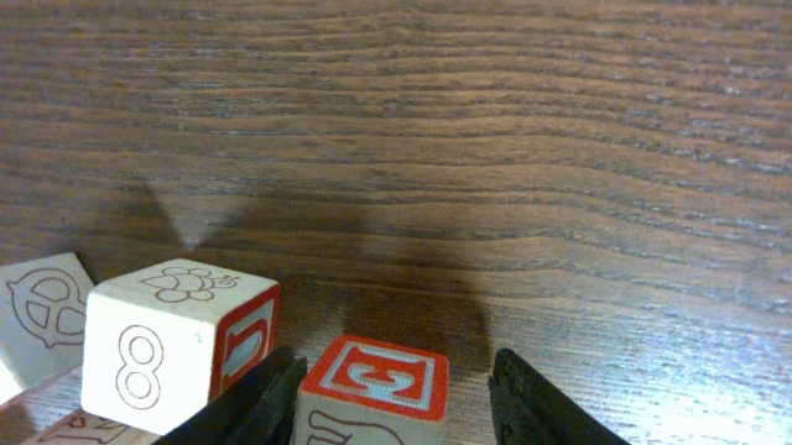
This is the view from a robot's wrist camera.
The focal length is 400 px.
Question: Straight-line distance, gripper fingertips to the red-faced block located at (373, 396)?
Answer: approx. 2 cm

